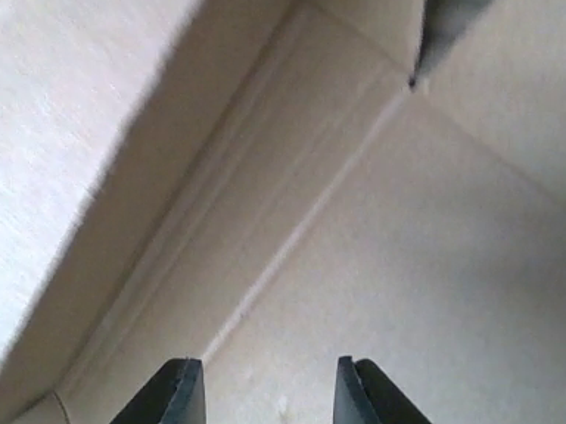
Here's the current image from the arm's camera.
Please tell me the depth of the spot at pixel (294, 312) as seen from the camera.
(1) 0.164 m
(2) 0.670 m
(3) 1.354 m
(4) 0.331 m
(1) 0.164 m

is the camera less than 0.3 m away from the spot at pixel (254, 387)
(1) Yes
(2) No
(1) Yes

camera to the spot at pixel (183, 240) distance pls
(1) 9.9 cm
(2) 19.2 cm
(2) 19.2 cm

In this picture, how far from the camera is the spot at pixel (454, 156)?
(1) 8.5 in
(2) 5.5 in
(2) 5.5 in

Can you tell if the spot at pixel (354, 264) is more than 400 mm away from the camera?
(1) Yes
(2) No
(2) No

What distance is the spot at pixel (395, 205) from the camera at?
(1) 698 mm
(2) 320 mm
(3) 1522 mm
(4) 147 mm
(4) 147 mm

